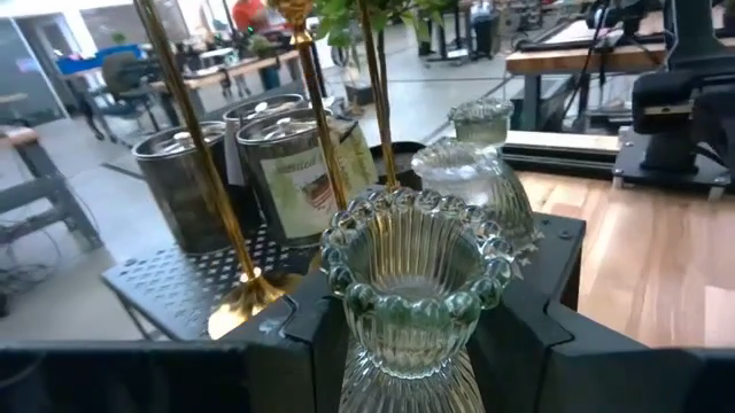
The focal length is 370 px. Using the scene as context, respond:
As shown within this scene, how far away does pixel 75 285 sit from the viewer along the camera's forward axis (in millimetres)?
2104

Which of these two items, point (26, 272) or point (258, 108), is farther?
point (26, 272)

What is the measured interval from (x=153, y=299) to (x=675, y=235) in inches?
23.97

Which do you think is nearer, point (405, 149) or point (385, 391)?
point (385, 391)

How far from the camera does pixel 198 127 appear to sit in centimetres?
18.6

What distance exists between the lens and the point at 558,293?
228mm

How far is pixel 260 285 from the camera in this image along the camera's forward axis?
23.5 cm

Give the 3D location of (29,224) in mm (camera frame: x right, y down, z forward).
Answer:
(-2250, 88, 2426)

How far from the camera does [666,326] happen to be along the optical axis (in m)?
0.37

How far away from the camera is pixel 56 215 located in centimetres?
243.9

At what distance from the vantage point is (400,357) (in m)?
0.08

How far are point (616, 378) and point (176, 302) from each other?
0.963 feet

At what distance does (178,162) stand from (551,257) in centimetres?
28.0

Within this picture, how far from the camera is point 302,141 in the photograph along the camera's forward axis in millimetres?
266

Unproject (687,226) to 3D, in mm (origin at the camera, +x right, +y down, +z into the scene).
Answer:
(432, 21, 501)

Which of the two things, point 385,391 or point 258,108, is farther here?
point 258,108

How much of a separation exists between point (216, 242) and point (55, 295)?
2408mm

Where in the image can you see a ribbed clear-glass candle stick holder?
(410, 271)
